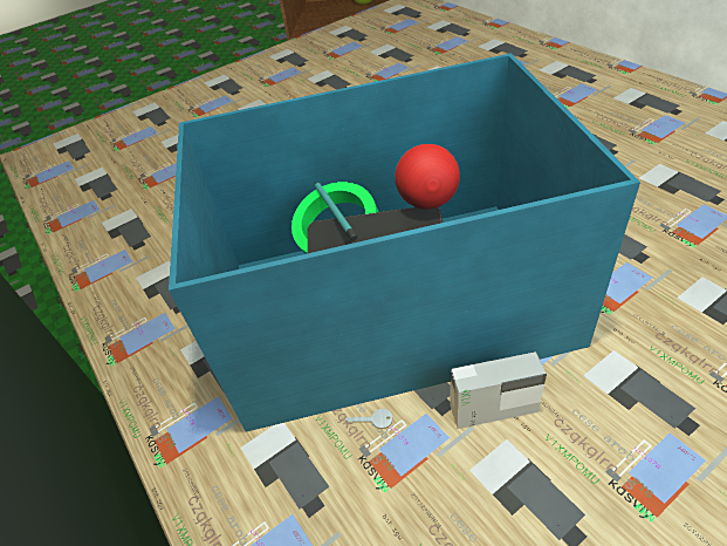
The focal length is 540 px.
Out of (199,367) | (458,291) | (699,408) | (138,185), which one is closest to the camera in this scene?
(458,291)

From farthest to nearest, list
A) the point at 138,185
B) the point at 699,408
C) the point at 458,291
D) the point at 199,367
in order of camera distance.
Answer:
the point at 138,185 > the point at 199,367 > the point at 699,408 > the point at 458,291

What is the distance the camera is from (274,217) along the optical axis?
27.55 inches

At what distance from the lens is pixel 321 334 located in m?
0.482

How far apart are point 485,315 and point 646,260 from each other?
0.286 meters

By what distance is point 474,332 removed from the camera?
1.733 ft

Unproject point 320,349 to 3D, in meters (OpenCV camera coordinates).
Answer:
(-0.040, 0.070, 0.497)

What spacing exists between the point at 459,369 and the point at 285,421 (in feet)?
0.631

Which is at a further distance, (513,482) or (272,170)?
(272,170)

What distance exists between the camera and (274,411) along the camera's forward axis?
21.67 inches

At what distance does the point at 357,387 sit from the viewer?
55.1 cm

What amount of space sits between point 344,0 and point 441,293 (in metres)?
1.546

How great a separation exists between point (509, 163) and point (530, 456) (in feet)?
1.165

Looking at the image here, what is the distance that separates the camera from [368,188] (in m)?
0.699

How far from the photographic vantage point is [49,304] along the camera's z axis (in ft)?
6.221

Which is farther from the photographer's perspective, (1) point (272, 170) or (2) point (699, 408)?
(1) point (272, 170)

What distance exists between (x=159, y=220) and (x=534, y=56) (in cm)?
77.8

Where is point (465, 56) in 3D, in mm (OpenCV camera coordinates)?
(208, -441, 1111)

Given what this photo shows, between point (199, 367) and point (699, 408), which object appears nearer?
point (699, 408)

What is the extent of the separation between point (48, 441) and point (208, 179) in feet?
1.663

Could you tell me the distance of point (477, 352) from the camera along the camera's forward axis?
55.3cm

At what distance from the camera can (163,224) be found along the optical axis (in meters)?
0.831

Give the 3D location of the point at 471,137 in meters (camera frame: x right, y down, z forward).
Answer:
(0.135, -0.169, 0.679)
